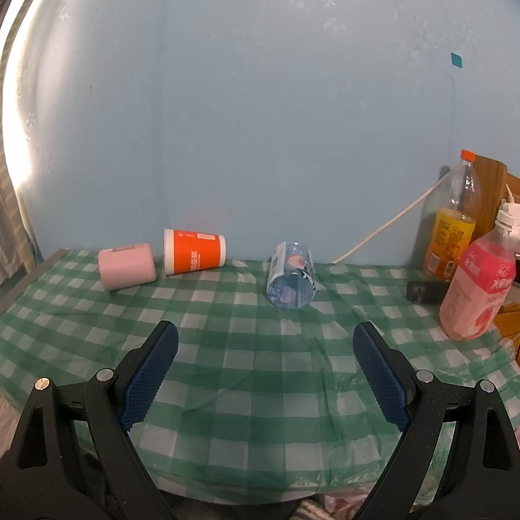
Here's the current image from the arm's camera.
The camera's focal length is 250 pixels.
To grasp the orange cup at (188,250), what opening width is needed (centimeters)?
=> About 6.9cm across.
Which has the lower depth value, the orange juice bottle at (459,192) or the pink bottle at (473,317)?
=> I'd say the pink bottle.
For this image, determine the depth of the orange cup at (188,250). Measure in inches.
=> Depth: 16.2in.
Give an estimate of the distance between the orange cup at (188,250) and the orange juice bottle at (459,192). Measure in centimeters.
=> I'd say 54.7cm.
